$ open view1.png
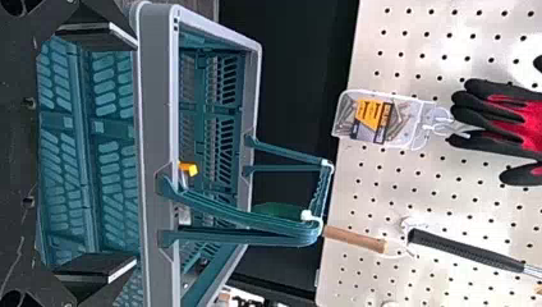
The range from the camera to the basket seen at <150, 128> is 20.2 cm.
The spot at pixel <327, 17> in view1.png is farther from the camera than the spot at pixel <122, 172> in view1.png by 23.8 cm.
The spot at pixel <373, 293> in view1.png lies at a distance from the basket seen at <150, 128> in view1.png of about 49.4 cm.
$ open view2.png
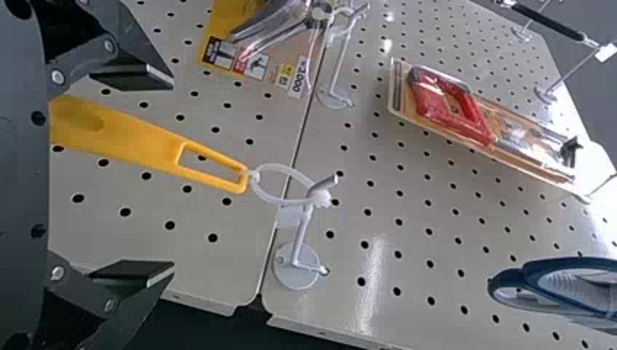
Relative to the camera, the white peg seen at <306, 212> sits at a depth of 16.5 cm.
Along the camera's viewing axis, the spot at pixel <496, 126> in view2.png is 33.8 cm out.
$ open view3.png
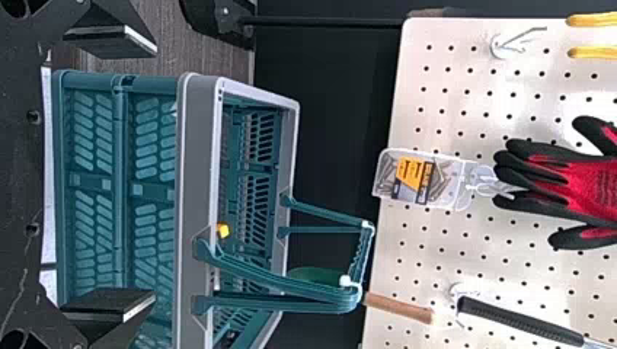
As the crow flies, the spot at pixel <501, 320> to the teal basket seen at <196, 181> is 40.7 cm.
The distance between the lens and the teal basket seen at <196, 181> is 23.0 cm.
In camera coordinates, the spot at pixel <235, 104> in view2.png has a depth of 28.1 cm.
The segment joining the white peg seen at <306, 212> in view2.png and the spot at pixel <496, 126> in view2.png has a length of 27.5 cm.
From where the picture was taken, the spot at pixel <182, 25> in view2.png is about 30.9 cm away.
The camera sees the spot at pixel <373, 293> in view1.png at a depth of 50.3 cm.
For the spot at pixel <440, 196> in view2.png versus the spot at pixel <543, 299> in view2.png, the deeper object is the spot at pixel <440, 196> in view2.png.
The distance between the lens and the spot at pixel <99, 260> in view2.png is 18.8 cm.
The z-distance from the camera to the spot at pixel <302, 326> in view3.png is 62.2 cm.
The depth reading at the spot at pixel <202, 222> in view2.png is 21.9 cm.
